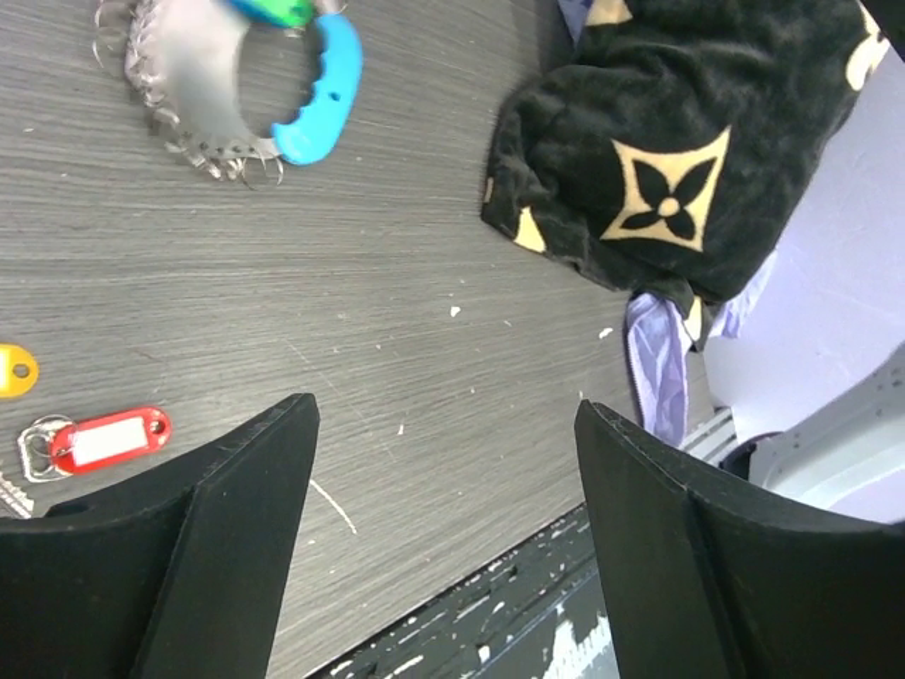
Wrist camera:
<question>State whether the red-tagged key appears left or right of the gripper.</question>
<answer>Looks like left.</answer>
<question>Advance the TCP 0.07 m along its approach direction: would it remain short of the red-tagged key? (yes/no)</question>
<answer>No</answer>
